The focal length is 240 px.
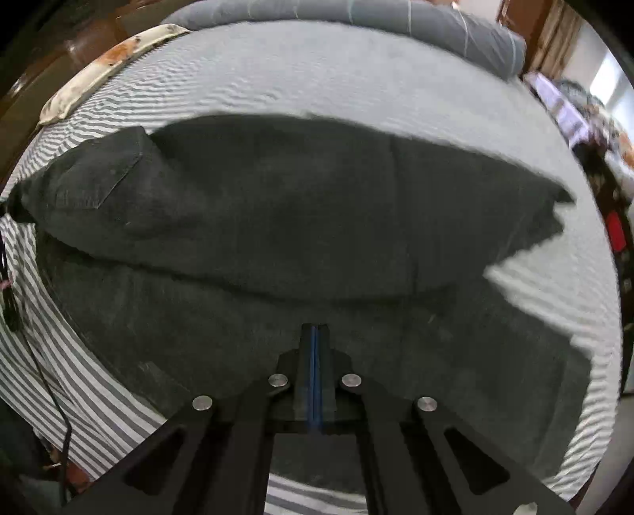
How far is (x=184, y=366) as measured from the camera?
136 mm

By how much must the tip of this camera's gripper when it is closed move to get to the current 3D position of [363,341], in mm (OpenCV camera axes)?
(29, 10, 17)

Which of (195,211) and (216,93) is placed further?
(216,93)

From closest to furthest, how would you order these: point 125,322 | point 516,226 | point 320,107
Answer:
point 125,322, point 516,226, point 320,107

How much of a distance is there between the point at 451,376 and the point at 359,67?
445mm

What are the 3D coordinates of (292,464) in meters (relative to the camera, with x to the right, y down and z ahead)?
(-0.014, 0.127, 0.120)

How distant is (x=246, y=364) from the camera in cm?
13.9

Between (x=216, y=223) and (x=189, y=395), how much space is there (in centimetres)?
12.6

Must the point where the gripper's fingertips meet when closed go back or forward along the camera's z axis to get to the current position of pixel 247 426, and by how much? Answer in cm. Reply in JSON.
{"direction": "back", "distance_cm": 7.2}

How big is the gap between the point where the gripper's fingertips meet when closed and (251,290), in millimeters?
55

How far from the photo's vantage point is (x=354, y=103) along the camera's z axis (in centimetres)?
25.1

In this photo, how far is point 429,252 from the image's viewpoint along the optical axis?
0.169 meters

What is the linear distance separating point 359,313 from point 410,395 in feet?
0.217

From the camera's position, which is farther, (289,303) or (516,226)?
(516,226)

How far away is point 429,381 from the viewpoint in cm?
13.9

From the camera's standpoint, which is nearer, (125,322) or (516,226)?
(125,322)

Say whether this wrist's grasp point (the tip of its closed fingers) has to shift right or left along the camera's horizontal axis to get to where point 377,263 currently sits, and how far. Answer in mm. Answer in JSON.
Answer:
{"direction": "right", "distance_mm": 42}

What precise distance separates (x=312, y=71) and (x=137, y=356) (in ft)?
1.388

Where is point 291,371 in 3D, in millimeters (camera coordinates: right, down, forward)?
(-9, 40, 89)

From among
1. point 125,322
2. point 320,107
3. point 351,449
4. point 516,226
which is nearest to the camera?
point 351,449

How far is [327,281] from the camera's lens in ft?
0.522

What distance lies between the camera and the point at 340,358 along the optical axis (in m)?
0.098

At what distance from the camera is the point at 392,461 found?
0.151 ft

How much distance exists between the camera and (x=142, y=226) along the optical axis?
17.1cm

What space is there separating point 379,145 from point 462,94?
31.4cm

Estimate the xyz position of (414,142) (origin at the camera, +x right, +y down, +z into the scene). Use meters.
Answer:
(0.106, -0.133, 0.220)

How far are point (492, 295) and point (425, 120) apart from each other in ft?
0.752
